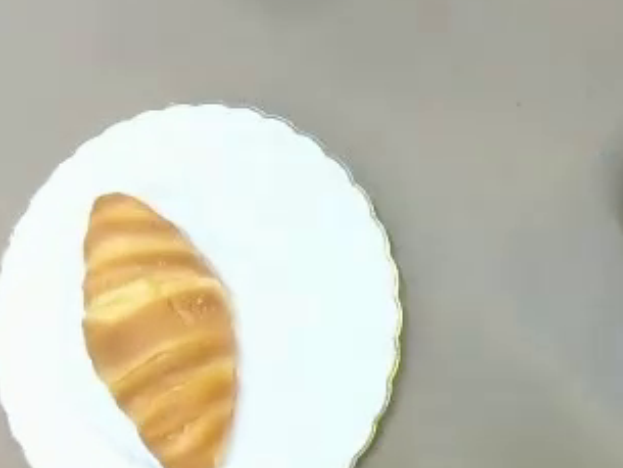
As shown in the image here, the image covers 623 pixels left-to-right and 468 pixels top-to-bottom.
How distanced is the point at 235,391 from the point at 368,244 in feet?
0.308

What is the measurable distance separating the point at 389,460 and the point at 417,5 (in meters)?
0.232

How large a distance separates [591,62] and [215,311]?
8.72 inches

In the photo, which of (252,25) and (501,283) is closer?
(501,283)

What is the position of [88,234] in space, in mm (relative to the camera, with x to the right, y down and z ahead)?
(-112, -2, 359)

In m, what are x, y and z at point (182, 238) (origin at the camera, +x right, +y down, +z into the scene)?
(-0.064, 0.001, 0.360)

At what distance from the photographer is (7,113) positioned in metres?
0.426

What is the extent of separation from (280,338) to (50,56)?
0.756 ft

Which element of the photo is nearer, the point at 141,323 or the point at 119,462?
the point at 141,323

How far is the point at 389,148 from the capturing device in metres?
0.361

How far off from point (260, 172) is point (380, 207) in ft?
0.203

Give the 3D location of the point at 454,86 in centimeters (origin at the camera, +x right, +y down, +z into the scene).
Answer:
(7.0, -7.5, 36.0)

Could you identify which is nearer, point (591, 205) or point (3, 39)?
point (591, 205)

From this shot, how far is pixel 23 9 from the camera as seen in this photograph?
0.441 meters

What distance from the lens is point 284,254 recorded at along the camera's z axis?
35.5cm

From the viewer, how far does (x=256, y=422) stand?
1.119 feet

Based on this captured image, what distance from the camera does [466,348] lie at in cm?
33.3

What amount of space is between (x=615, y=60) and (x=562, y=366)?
0.157 m

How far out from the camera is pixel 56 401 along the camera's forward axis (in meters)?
0.369

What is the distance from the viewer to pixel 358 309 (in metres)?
0.336

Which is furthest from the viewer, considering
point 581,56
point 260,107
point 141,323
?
point 260,107

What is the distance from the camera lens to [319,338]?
34.1cm

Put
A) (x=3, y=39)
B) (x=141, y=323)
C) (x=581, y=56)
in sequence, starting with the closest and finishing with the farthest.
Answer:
(x=141, y=323) → (x=581, y=56) → (x=3, y=39)
